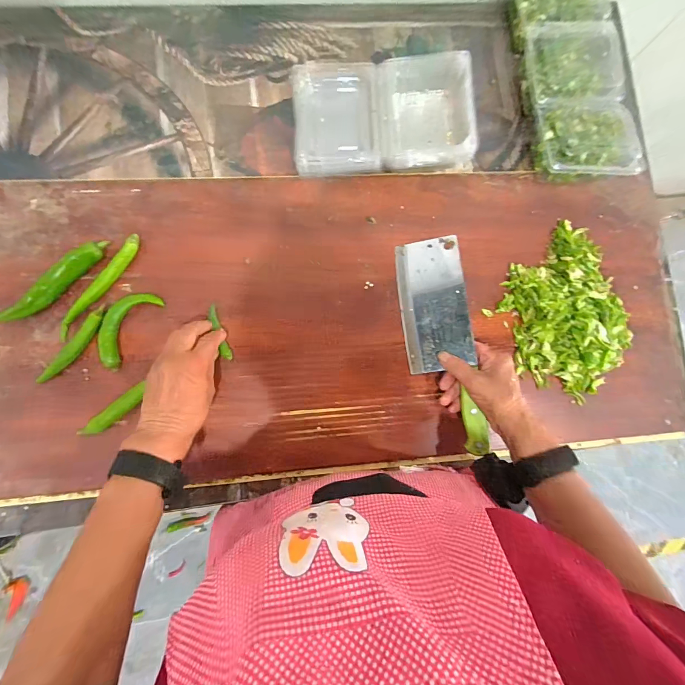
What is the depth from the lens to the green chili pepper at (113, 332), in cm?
43.1
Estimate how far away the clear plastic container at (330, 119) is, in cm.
46.6
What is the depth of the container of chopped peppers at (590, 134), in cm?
49.0
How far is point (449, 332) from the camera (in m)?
0.448
